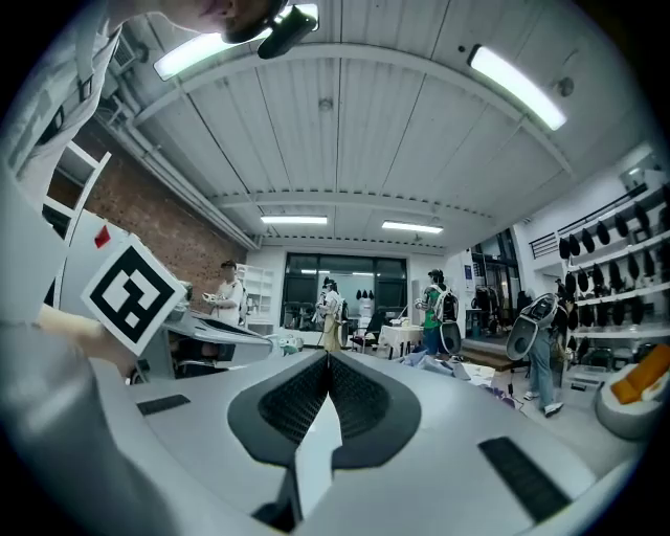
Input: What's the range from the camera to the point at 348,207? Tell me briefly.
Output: It's 2.83 meters away.
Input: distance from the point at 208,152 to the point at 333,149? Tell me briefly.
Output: That's roughly 1.70 meters.
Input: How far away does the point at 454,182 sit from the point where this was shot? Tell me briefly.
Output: Around 1.82 meters.
